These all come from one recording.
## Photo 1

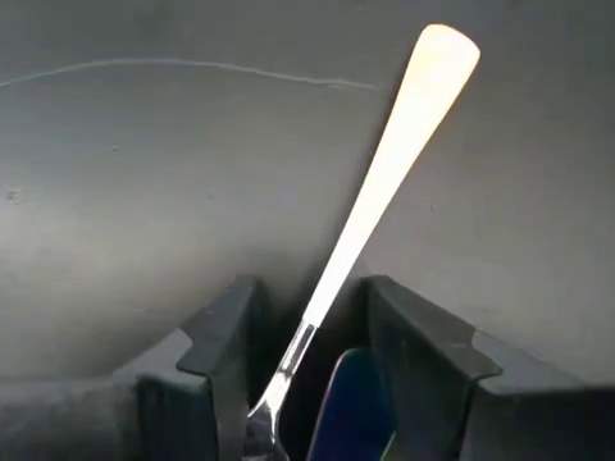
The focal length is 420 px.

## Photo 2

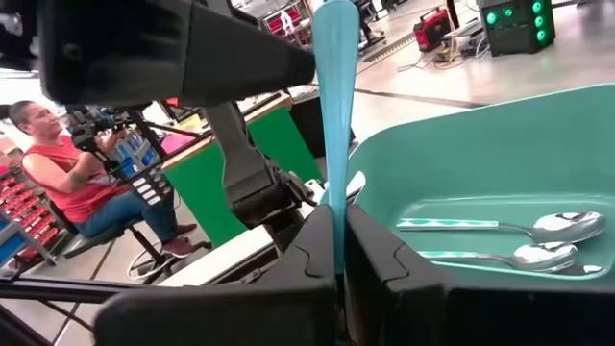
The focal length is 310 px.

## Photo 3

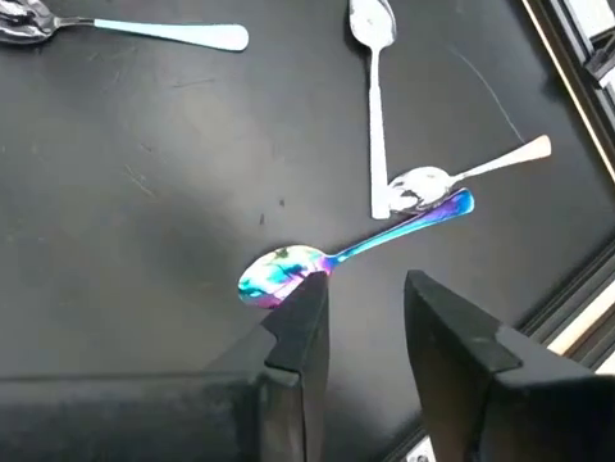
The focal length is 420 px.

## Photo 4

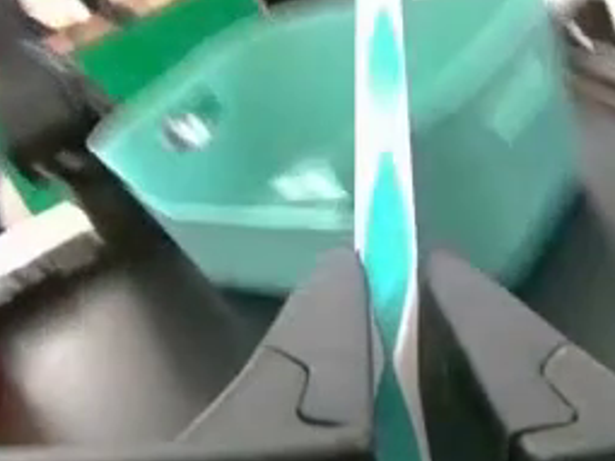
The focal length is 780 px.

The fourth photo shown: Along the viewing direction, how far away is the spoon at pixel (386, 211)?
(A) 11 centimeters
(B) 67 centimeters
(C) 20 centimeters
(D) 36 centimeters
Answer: A
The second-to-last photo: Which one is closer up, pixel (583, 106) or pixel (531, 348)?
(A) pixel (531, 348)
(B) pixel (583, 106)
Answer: A
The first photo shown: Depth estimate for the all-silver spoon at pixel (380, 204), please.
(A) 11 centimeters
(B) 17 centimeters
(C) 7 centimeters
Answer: A
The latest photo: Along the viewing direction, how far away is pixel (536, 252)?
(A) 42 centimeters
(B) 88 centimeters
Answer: A
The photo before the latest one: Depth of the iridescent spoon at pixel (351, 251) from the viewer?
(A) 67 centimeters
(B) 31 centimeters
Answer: B
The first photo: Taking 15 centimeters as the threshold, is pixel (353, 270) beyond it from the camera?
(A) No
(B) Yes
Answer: A
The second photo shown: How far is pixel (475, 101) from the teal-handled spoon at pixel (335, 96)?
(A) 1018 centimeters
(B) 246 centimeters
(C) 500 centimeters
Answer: B
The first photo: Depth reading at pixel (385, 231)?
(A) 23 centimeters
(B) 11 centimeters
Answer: B
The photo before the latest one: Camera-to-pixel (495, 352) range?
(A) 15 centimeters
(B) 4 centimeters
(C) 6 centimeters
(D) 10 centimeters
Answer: C
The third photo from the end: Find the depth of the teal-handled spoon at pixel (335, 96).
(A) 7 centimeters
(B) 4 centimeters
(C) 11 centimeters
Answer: C
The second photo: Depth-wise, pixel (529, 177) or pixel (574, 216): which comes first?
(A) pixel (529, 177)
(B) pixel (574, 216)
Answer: B
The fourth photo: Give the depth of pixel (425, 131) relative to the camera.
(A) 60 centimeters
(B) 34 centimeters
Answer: B
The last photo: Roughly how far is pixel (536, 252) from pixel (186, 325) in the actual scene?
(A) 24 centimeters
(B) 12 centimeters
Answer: A
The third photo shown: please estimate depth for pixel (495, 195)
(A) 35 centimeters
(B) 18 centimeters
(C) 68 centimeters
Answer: A
